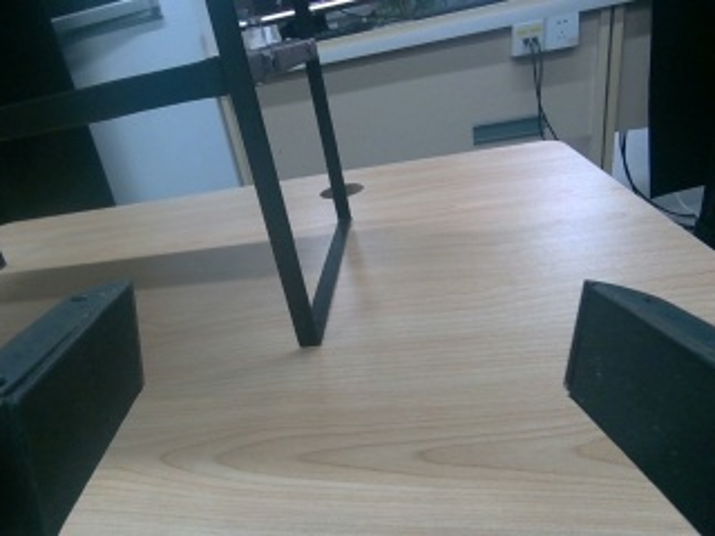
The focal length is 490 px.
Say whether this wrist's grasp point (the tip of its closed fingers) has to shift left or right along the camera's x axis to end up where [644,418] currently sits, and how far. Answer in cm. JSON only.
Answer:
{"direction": "right", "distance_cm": 4.8}

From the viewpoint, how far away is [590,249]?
0.30m

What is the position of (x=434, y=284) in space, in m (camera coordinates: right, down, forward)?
(0.044, 0.010, 0.287)

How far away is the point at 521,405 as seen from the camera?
7.50 inches

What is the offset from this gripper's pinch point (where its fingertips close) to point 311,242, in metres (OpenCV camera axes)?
(-0.034, -0.027, 0.269)

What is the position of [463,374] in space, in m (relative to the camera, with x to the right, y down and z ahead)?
(0.044, 0.045, 0.212)

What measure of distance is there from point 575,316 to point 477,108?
1.49 metres

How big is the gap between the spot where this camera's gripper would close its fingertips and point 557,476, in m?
0.10

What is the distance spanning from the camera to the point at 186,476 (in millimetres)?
180

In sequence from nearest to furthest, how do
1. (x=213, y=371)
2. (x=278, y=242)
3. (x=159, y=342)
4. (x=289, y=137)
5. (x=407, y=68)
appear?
(x=278, y=242) → (x=213, y=371) → (x=159, y=342) → (x=407, y=68) → (x=289, y=137)

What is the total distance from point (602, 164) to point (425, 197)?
143.1 centimetres

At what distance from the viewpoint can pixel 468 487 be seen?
0.16m

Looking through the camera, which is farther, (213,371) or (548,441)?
(213,371)

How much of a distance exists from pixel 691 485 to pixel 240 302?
0.864ft

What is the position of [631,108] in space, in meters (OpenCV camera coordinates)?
(0.831, -0.489, 1.564)

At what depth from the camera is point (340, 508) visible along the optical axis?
0.522 feet

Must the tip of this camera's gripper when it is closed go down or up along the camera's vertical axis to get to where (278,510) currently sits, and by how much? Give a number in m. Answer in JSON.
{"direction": "down", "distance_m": 0.075}

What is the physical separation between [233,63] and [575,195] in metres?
0.29

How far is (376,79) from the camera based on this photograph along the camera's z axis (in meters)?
1.58

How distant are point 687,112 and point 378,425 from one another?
1.46 m

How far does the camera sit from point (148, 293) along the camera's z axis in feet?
1.13

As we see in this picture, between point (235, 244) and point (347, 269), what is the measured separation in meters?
0.13

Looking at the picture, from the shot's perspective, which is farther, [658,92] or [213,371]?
[658,92]

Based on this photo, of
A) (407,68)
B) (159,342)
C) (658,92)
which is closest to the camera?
(159,342)

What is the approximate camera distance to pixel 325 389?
0.22 metres

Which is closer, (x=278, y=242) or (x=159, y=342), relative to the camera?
(x=278, y=242)

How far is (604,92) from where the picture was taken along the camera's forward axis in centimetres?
154.7
